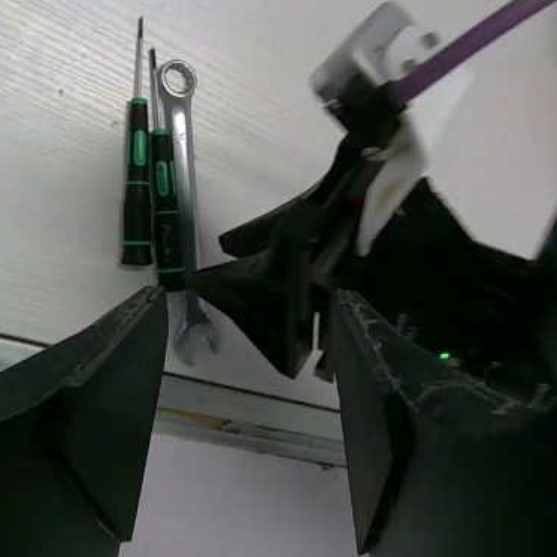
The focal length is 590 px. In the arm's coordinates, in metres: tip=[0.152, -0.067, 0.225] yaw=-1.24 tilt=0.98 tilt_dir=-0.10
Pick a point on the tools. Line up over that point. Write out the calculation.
Tools: at (162, 206)
Going straight down, the gripper lands at: (62, 253)
Gap right in the image: about 0.055 m
Gap up in the image: about 0.028 m
Image right, in the arm's axes = (cos(yaw), sin(yaw)) = (cos(-1.24), sin(-1.24)) = (0.325, -0.946)
Image up, in the arm's axes = (-sin(yaw), cos(yaw)) = (0.946, 0.325)
Move = gap right * image right + gap up * image up = 0.055 * (0.325, -0.946) + 0.028 * (0.946, 0.325) = (0.044, -0.043) m
New position = tip + move = (0.152, -0.067) + (0.044, -0.043) = (0.196, -0.110) m
Distance to move = sqrt(0.044^2 + (-0.043)^2) = 0.062 m
Already lined up (within 0.02 m)? 0.062 >= 0.02, so no
